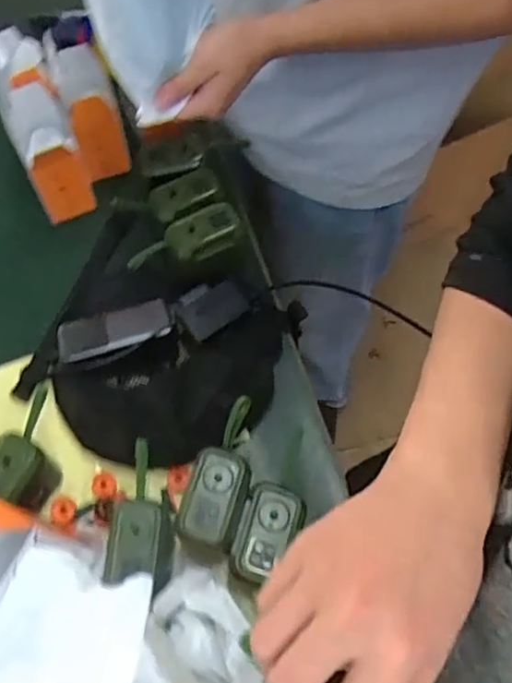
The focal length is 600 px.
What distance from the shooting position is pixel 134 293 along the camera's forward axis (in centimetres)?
71.0

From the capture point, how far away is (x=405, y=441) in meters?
0.33

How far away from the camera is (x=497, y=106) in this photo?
53.46 inches

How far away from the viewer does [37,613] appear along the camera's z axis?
0.48 m

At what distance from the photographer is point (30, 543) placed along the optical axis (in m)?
0.49

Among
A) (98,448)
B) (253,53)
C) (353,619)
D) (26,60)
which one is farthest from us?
(26,60)

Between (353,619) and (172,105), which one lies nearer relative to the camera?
(353,619)

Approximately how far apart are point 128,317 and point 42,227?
8.57 inches

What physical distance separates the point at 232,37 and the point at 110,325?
327mm

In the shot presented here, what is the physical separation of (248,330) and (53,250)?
0.935 feet

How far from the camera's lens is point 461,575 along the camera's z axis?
293 mm

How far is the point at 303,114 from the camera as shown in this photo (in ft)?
2.19

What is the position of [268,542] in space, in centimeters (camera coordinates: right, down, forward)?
(0.8, 17.5, 55.2)

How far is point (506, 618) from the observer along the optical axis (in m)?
0.30

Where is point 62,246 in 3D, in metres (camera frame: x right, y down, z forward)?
(-0.262, -0.129, 0.775)

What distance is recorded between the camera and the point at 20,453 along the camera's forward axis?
584 mm

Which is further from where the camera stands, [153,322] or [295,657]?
[153,322]

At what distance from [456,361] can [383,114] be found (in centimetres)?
39.5

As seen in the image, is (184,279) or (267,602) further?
(184,279)

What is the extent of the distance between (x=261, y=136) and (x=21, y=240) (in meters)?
0.34

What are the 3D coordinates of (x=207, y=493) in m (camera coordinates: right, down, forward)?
(-0.048, 0.137, 0.563)

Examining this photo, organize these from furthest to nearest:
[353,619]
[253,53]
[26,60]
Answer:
[26,60]
[253,53]
[353,619]

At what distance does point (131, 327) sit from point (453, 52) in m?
0.42
